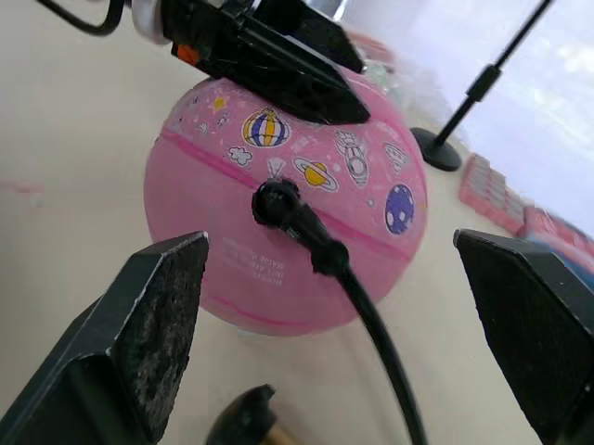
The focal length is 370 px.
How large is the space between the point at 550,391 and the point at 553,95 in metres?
0.709

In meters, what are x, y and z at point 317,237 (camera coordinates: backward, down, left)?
(-0.154, 0.008, -0.008)

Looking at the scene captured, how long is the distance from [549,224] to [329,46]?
0.501 m

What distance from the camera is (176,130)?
184mm

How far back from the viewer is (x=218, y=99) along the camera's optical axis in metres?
0.178

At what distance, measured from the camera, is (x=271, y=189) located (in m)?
0.149

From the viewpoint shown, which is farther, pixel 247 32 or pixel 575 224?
pixel 575 224

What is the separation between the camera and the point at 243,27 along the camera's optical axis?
16.2 cm

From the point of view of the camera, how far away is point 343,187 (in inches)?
6.94

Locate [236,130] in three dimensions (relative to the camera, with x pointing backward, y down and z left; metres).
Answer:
(-0.173, -0.042, 0.030)

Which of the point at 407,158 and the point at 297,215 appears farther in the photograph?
the point at 407,158

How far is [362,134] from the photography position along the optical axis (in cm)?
18.6

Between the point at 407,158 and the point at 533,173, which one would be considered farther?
the point at 533,173

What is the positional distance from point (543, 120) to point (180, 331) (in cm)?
73.5

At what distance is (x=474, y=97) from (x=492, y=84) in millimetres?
29

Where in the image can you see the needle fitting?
(278, 205)

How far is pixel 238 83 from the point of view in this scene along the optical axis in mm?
177

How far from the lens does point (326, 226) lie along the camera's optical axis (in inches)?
6.86
